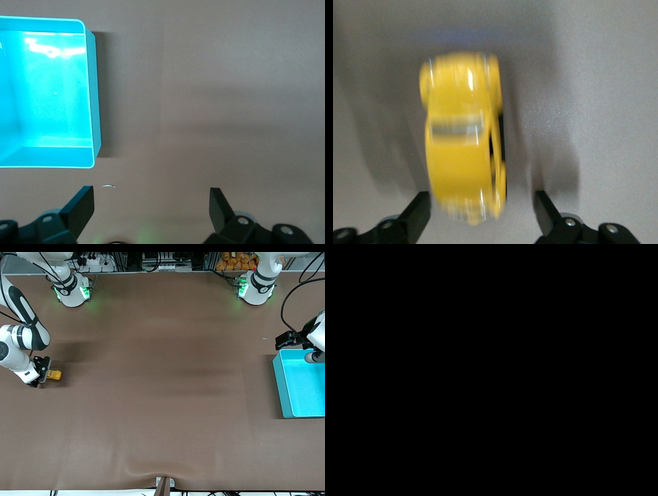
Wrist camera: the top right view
<question>how should u move the fingers to reach the yellow beetle car @ (464, 137) (side, height, depth)
(in centimetres)</question>
<answer>left by 0.7, then up by 5.9, then back by 5.5</answer>
